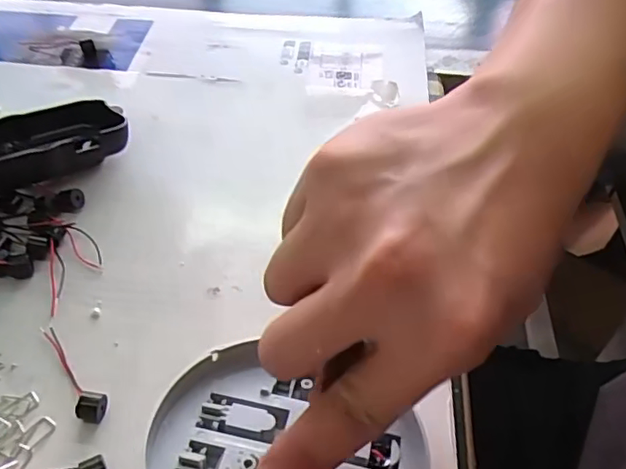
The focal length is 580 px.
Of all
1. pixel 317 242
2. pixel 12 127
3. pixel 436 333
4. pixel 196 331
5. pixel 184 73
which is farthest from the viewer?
pixel 184 73

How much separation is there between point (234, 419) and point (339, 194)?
0.110 meters

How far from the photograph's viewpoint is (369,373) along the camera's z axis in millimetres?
180

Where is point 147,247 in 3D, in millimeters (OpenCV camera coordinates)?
(-91, 7, 319)

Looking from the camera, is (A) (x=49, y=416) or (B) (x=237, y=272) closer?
(A) (x=49, y=416)

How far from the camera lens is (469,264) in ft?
0.555

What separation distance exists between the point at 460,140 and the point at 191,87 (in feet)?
0.897

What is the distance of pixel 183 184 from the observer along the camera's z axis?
35.6 cm

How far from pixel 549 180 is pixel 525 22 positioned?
0.266 ft

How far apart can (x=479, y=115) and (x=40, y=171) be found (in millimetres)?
248

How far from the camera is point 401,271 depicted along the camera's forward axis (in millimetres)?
164

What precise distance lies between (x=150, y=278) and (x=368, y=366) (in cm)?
16.1

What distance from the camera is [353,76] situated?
1.414 feet

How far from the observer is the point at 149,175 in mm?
357

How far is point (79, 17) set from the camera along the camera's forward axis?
0.482 meters

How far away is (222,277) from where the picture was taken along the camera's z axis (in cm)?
30.5

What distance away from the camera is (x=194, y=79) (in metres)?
0.422

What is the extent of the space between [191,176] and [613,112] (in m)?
0.235

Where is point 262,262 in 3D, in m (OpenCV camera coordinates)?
(-0.027, 0.015, 0.312)

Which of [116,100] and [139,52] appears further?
[139,52]

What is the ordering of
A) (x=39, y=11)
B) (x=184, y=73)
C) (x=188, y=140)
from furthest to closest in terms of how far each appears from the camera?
(x=39, y=11) → (x=184, y=73) → (x=188, y=140)

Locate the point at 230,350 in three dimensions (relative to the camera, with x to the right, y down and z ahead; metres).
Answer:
(-0.036, 0.051, 0.252)

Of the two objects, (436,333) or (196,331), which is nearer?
(436,333)
